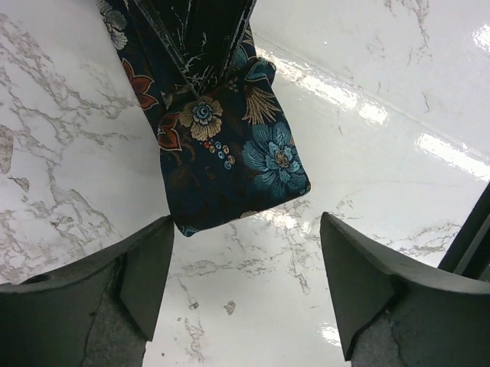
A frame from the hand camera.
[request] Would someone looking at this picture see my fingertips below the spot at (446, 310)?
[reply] No.
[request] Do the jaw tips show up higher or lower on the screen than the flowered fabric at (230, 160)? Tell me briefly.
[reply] In the photo, the jaw tips appear lower than the flowered fabric at (230, 160).
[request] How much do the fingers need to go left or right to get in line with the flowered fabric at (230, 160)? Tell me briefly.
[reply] Roughly 0.2 in to the left.
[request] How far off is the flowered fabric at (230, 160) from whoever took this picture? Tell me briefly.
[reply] Maybe 4.8 in.
